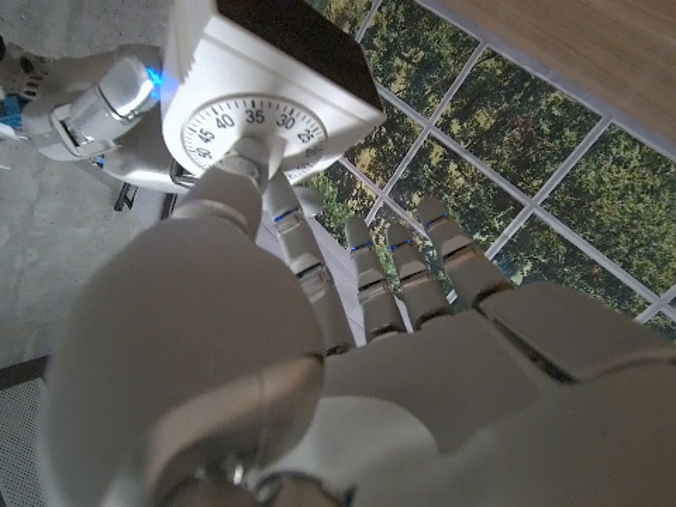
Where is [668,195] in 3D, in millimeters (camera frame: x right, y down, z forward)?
(424, -69, 385)

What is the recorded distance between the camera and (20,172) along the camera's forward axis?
882 mm

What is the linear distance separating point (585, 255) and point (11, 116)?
0.614 metres

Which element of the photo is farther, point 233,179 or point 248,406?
point 233,179

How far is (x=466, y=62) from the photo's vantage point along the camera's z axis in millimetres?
491

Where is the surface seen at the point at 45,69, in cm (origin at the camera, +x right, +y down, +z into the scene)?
(-20.9, -12.1, 24.0)

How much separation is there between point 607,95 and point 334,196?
1.438ft

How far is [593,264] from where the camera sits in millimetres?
435

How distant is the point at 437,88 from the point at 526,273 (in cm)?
31.1

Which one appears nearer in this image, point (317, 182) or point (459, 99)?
point (459, 99)

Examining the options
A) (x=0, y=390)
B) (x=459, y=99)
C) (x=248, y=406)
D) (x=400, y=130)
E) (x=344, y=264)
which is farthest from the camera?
(x=0, y=390)

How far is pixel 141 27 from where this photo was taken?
84.8cm

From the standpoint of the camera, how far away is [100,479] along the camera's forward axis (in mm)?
40

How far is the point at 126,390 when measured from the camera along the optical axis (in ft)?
0.145

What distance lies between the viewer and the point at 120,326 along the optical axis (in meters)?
0.049

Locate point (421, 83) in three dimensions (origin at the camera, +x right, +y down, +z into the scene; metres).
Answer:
(0.142, -0.261, 0.528)

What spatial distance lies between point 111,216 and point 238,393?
134.0 cm

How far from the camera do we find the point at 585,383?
0.162 ft

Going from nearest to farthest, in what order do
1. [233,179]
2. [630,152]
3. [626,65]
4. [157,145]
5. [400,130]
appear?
[233,179]
[157,145]
[626,65]
[630,152]
[400,130]

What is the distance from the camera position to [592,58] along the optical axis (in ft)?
1.137

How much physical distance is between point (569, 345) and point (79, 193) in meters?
1.290

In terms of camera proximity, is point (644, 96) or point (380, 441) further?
point (644, 96)

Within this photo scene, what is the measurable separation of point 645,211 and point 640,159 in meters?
0.063
